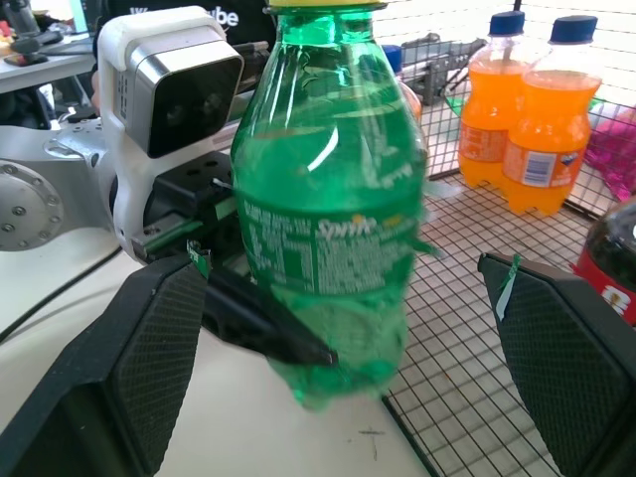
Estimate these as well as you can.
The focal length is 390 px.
**Who's closer to the camera, pixel (387, 188) or pixel (494, 127)?**
Pixel (387, 188).

**What's the camera depth reading for the bottle located at (328, 229) in centimetres? Round it.**
Around 11 cm.

**Does pixel (335, 42) lie farther from the camera than pixel (134, 283)?**
Yes.

**For this image, determine the depth of pixel (294, 77). I need it in centimetres. Round it.**
Around 11 cm.

